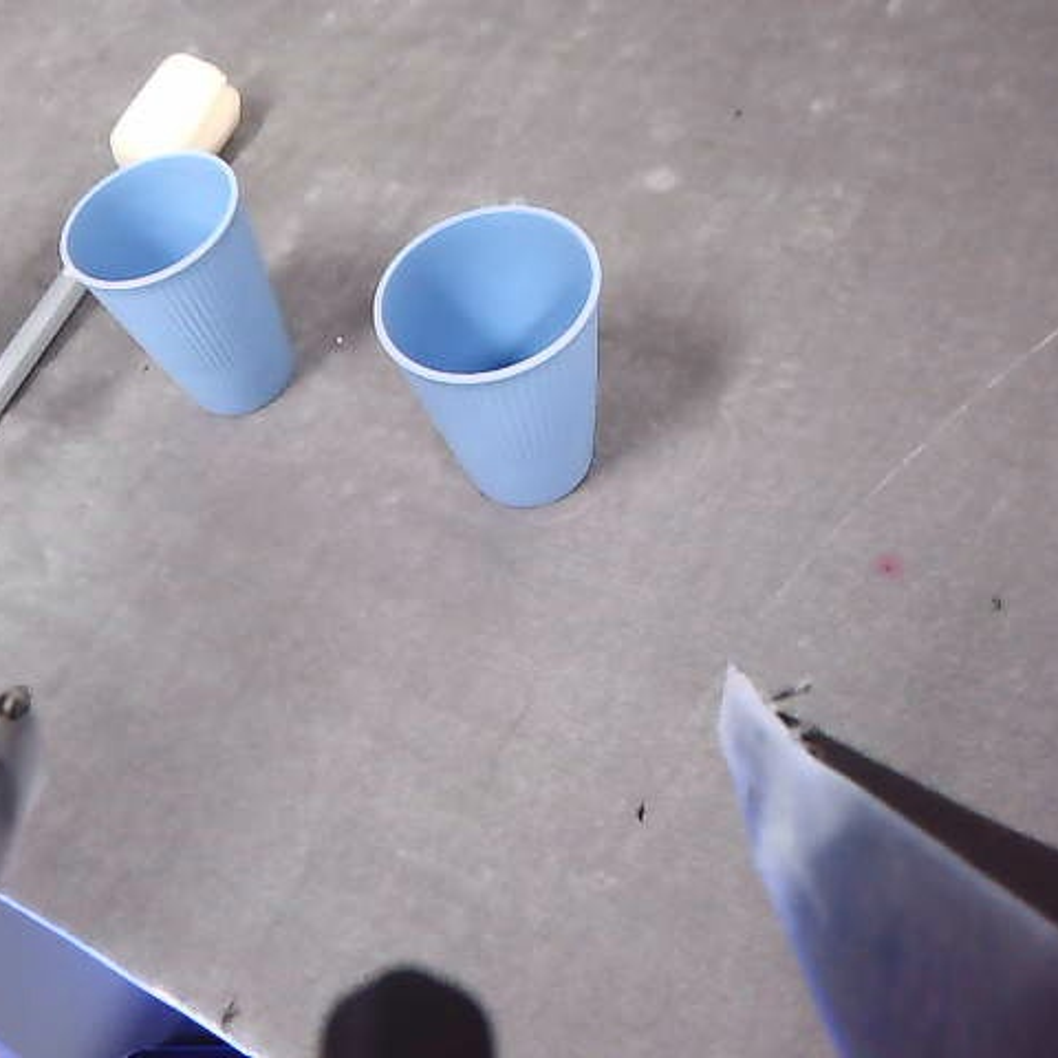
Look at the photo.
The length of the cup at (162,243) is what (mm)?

about 117 millimeters

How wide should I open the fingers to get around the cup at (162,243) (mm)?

about 69 millimeters

